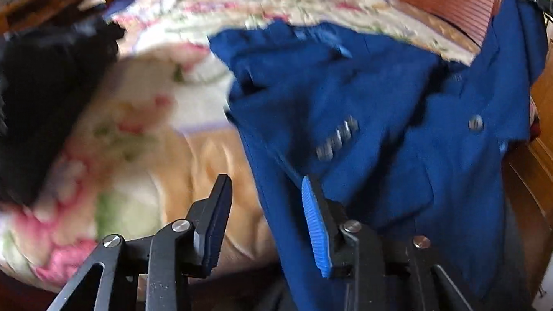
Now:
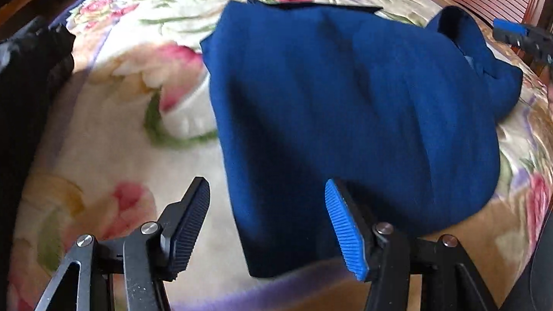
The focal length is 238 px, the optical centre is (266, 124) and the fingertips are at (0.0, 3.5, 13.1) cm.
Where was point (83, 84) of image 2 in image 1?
[126, 62]
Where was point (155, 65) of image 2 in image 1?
[178, 52]
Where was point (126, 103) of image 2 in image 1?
[160, 69]
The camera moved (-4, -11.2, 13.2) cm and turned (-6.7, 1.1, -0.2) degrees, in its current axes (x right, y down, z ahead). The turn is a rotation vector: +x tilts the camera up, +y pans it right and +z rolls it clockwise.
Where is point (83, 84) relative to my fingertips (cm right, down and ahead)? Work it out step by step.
In image 1: (126, 62)
Lens distortion: too large to triangulate
Depth by eye ≈ 22.9 cm
Right of the camera ≈ -23.0 cm
Down from the camera ≈ -5.0 cm
Offset = (right, down, depth) − fingertips = (-23.0, -5.0, 22.9) − (0.0, 3.5, 13.1) = (-23.0, -8.5, 9.8) cm
Would closing now pinch that exact spot? no
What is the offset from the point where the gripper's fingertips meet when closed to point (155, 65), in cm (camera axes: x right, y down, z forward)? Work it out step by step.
In image 1: (178, 52)
Lens distortion: too large to triangulate
Depth by eye ≈ 25.4 cm
Right of the camera ≈ -13.2 cm
Down from the camera ≈ -7.0 cm
Offset = (right, down, depth) − fingertips = (-13.2, -7.0, 25.4) − (0.0, 3.5, 13.1) = (-13.2, -10.5, 12.3) cm
Would closing now pinch that exact spot? no
